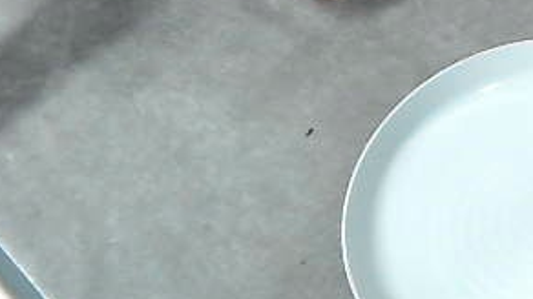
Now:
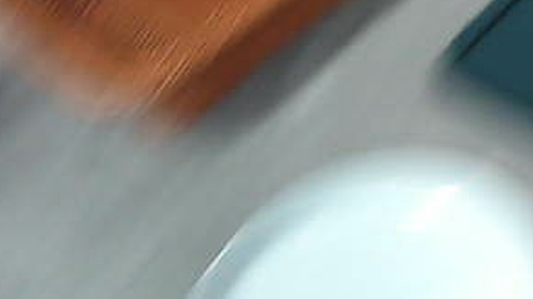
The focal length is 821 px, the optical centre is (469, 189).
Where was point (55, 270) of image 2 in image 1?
[218, 136]
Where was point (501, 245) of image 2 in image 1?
out of view
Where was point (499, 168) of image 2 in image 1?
out of view
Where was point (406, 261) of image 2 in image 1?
out of view
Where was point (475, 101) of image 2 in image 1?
out of view
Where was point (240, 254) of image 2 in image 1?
[399, 127]
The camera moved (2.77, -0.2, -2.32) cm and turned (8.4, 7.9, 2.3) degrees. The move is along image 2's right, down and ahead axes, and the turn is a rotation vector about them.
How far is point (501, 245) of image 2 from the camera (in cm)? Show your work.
Match in image 1: out of view, so can't triangulate
Depth ≈ 42.4 cm
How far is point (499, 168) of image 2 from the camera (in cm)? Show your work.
Match in image 1: out of view, so can't triangulate
Depth ≈ 46.4 cm
